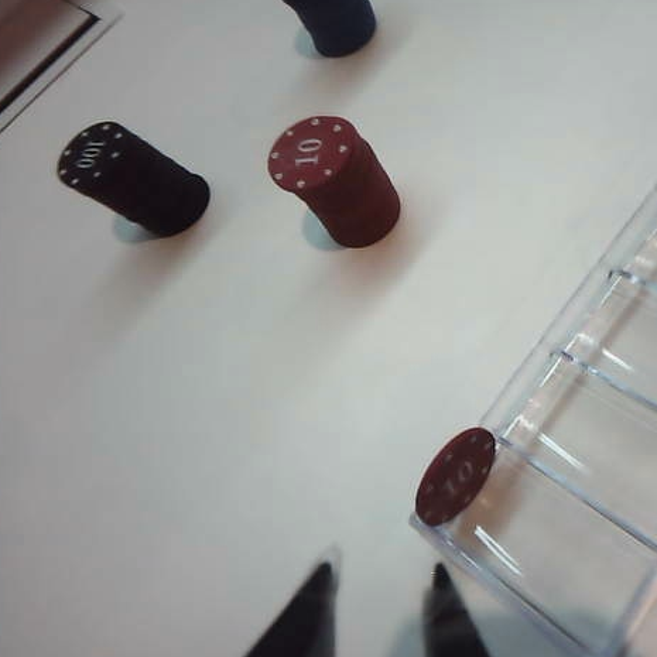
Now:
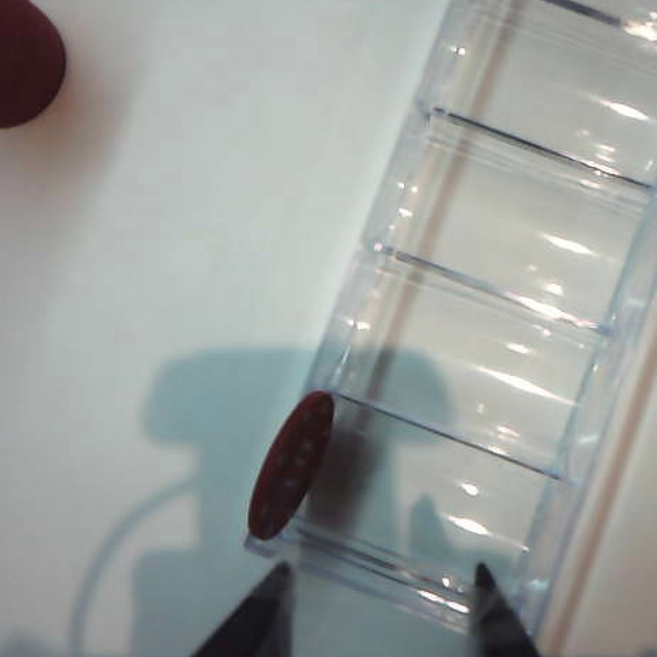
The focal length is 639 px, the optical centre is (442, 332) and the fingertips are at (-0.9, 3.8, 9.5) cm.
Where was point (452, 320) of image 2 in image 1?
[601, 417]
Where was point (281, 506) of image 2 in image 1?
[441, 503]
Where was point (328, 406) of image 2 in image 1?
[491, 445]
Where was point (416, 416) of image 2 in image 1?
[560, 477]
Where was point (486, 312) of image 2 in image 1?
[628, 419]
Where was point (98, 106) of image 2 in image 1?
[407, 245]
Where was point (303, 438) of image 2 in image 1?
[468, 453]
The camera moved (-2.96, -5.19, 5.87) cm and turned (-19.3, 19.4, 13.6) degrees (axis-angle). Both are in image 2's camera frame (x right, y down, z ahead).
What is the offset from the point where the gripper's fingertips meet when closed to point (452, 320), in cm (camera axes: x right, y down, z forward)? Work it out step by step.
In image 1: (601, 417)
Lens distortion: small
Corrected for the turn = (601, 417) rotated by (19.3, -19.4, -13.6) degrees = (372, 186)
Shift in y = 186 - 320 = -134 px
Pixels from centre = 186 - 332 = -146 px
Depth = (focal length * move down - pixels from centre * move ahead) / shift = (639 * (-5.19) - (-146) * 5.87) / (-134) = (-3316.41 - (-857.02)) / (-134) = -2459.39 / (-134) = 18.4 cm
Right of the camera = (x - centre x) * depth / focal length = (452 - 442) * 18.4 / 639 = 0.3 cm
Down from the camera = (y - centre y) * depth / focal length = (320 - 332) * 18.4 / 639 = -0.3 cm
Offset = (right, down, depth) - fingertips = (0.3, -0.3, 18.4) - (-0.9, 3.8, 9.5) = (1.2, -4.1, 8.9) cm
Between the fingers? no
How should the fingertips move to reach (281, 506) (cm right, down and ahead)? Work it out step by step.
In image 1: (441, 503)
Lens distortion: small
Corrected for the turn = (441, 503) rotated by (19.3, -19.4, -13.6) degrees = (236, 309)
Shift in y = 309 - 506 = -197 px
Pixels from centre = 309 - 332 = -23 px
Depth = (focal length * move down - pixels from centre * move ahead) / shift = (639 * (-5.19) - (-23) * 5.87) / (-197) = (-3316.41 - (-135.01)) / (-197) = -3181.4 / (-197) = 16.1 cm
Right of the camera = (x - centre x) * depth / focal length = (281 - 442) * 16.1 / 639 = -4.1 cm
Down from the camera = (y - centre y) * depth / focal length = (506 - 332) * 16.1 / 639 = 4.4 cm
Offset = (right, down, depth) - fingertips = (-4.1, 4.4, 16.1) - (-0.9, 3.8, 9.5) = (-3.2, 0.6, 6.6) cm
Between the fingers? no
